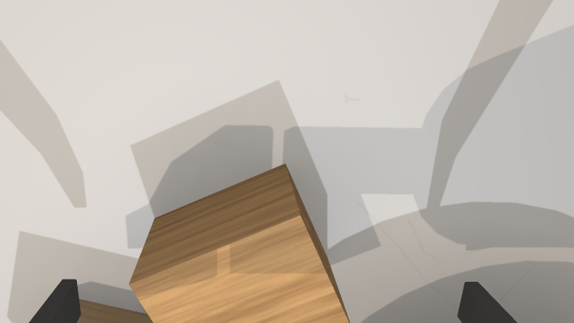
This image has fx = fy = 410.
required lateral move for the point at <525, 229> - Right.
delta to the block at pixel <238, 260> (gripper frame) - 0.4 in to the left, 0.7 in up, 0.3 in back.
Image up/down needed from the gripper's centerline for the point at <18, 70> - Up.
